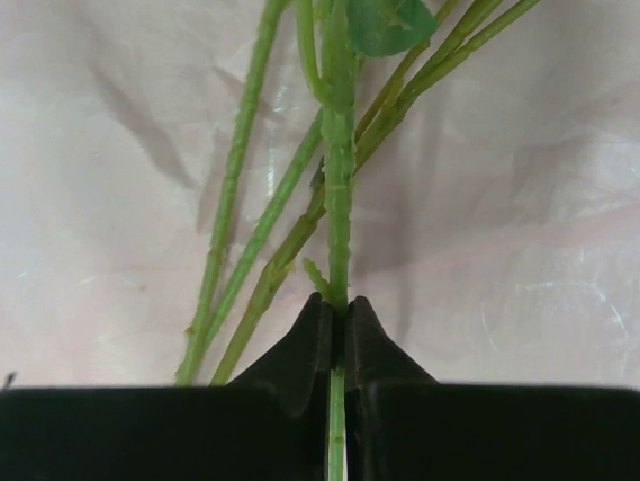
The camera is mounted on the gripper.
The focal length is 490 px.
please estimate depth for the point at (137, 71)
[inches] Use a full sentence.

In this image, the depth of the point at (137, 71) is roughly 6.0 in.

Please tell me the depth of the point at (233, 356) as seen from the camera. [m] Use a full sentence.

The point at (233, 356) has a depth from the camera of 0.189 m.

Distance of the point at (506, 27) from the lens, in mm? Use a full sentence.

In camera coordinates, the point at (506, 27) has a depth of 130 mm.

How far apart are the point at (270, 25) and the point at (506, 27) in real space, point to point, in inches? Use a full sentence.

The actual distance between the point at (270, 25) and the point at (506, 27) is close to 2.6 in.

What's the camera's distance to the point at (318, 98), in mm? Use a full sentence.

Measured from the camera, the point at (318, 98) is 142 mm away.

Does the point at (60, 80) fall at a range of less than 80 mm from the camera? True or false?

False.

